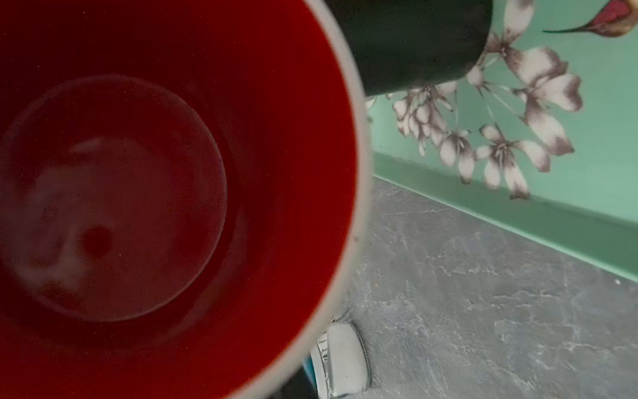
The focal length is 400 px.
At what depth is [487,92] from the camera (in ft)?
0.801

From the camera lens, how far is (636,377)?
0.211m

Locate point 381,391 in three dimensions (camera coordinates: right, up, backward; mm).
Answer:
(69, -215, -541)

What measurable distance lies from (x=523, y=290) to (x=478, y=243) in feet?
0.125

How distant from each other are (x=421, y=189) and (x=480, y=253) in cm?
5.2

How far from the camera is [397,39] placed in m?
0.216

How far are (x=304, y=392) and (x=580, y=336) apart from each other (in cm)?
19.8

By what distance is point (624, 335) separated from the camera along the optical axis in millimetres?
212

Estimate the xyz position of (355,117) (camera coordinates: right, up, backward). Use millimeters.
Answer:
(5, 13, -67)

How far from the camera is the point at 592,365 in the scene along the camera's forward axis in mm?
231

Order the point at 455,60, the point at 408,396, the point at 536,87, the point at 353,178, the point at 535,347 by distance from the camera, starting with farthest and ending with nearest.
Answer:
the point at 408,396 > the point at 535,347 > the point at 455,60 > the point at 536,87 > the point at 353,178

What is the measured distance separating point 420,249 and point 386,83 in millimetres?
171

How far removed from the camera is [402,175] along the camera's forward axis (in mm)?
344

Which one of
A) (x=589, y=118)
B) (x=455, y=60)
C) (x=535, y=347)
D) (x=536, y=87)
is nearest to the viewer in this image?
(x=589, y=118)

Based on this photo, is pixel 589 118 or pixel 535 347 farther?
pixel 535 347

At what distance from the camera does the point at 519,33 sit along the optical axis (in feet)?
0.700

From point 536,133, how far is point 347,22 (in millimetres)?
106

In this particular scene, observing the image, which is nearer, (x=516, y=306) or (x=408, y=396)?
(x=516, y=306)

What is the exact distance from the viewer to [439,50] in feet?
0.752

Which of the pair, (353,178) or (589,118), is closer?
(353,178)

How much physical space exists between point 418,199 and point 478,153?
9.5 cm

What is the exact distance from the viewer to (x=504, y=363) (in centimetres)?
29.6

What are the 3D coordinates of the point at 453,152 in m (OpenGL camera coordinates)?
(0.086, 0.031, -0.288)
